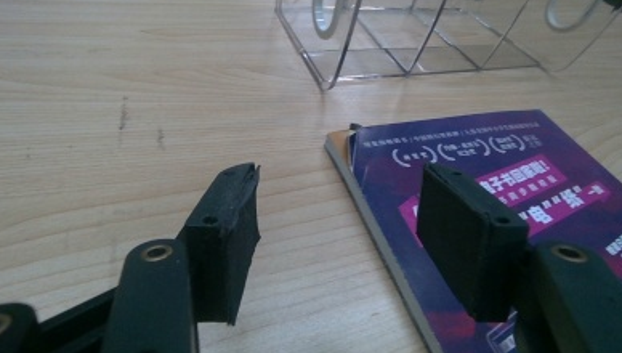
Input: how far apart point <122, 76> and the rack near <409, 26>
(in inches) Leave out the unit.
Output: 10.6
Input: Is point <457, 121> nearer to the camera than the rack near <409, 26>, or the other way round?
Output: point <457, 121>
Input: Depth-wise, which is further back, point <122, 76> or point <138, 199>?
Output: point <122, 76>
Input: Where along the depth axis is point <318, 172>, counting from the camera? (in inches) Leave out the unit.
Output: 7.8
